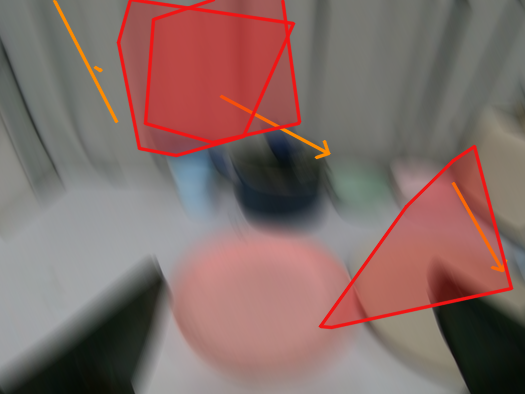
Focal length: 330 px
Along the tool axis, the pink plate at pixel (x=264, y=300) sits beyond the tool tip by 9.1 inches.
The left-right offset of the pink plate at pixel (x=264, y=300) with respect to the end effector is 0.2 inches left.
